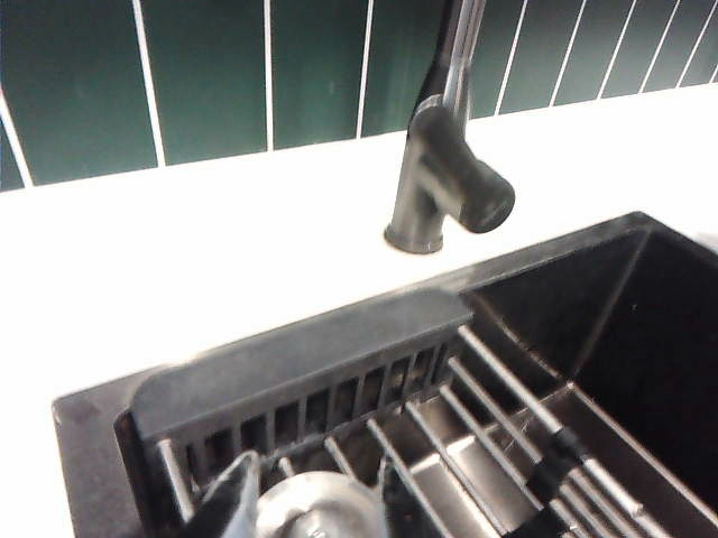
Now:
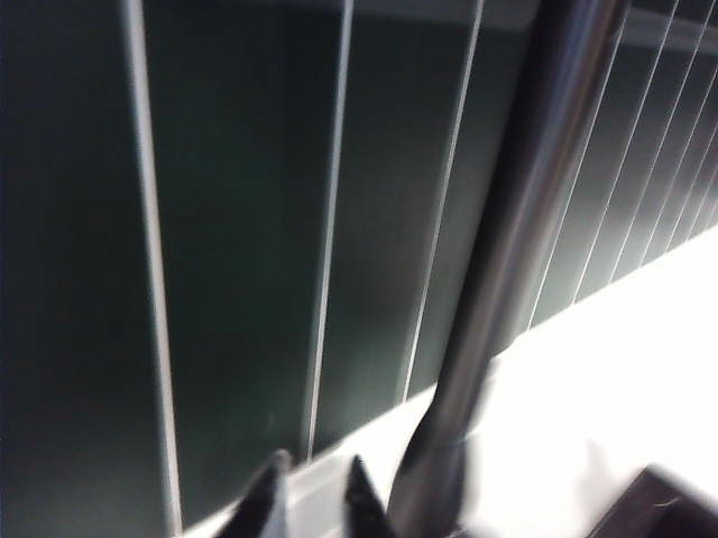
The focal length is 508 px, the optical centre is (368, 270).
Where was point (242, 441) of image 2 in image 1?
[312, 96]
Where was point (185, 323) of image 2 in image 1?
out of view
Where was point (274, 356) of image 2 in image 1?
[335, 30]
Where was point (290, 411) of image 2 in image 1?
[345, 88]
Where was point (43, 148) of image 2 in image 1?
out of view
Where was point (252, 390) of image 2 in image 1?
[320, 53]
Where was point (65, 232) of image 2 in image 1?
out of view
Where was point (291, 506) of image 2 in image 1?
[343, 163]
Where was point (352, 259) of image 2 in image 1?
out of view
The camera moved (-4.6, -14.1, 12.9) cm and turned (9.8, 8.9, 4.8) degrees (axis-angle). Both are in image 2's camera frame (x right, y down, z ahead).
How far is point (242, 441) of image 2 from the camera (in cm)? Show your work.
Match in image 1: (312, 96)
Lens distortion: small
Without the rotation = (312, 96) rotated by (-9.8, -8.9, -4.8) degrees = (223, 193)
Shift in y = 193 - 441 = -248 px
Pixels from centre = 193 - 270 = -77 px
Depth = (focal length · move down - pixels from centre · move ahead) / shift = (508 · (-14.1) - (-77) · 12.9) / (-248) = (-7162.8 - (-993.3)) / (-248) = -6169.5 / (-248) = 24.9 cm
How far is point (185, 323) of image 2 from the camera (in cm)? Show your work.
Match in image 1: out of view, so can't triangulate
Depth ≈ 19.8 cm
